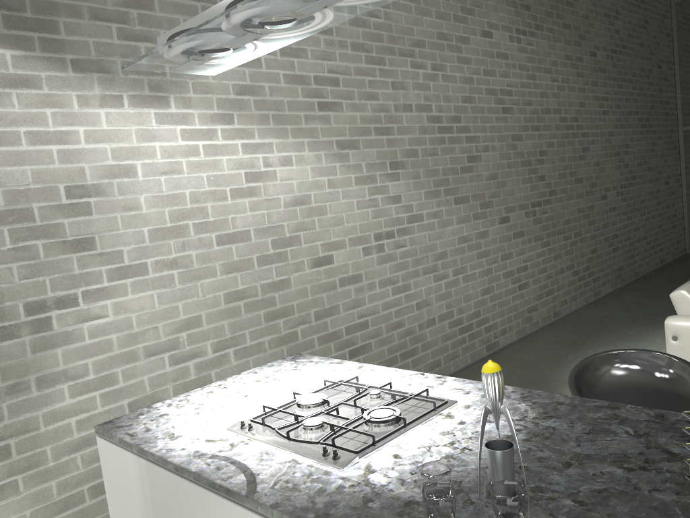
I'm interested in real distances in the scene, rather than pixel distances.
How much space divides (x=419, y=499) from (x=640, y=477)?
0.46 m

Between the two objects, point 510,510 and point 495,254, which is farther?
point 495,254

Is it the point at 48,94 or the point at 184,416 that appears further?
the point at 48,94

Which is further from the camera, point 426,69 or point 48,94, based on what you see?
point 426,69

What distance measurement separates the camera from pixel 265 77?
3767 millimetres

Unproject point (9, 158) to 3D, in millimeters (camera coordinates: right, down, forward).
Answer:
(-1532, -460, 2730)

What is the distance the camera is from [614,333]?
18.9ft

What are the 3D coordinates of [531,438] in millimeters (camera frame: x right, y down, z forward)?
(468, 449, 1495)

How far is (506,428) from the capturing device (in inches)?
61.9

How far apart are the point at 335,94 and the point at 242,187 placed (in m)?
1.07

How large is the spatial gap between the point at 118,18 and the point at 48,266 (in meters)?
1.32

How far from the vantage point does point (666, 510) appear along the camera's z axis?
44.3 inches

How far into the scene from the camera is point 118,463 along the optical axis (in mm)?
1898

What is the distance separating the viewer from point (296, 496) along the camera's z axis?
1349 millimetres

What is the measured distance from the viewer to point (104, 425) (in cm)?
199

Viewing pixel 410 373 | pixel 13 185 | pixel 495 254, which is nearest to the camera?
pixel 410 373

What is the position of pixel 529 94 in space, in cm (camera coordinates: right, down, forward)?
(190, -169, 616)

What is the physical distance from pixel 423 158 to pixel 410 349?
61.1 inches

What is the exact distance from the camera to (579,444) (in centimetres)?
143

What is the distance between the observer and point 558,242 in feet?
21.6

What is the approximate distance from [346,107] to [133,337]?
2.18 metres

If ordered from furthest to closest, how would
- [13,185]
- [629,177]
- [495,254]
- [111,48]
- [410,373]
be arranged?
[629,177] → [495,254] → [111,48] → [13,185] → [410,373]

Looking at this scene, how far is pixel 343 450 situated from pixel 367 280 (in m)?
2.89
